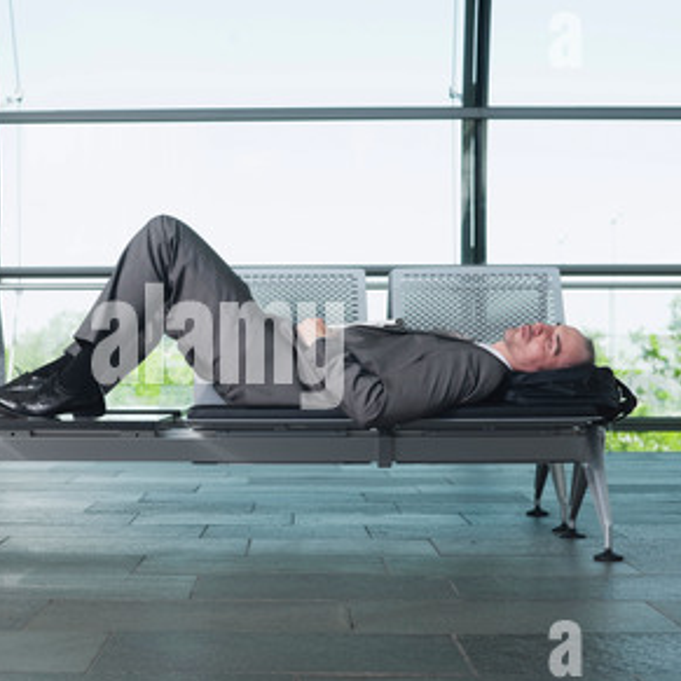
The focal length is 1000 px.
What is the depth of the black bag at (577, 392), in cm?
255.1
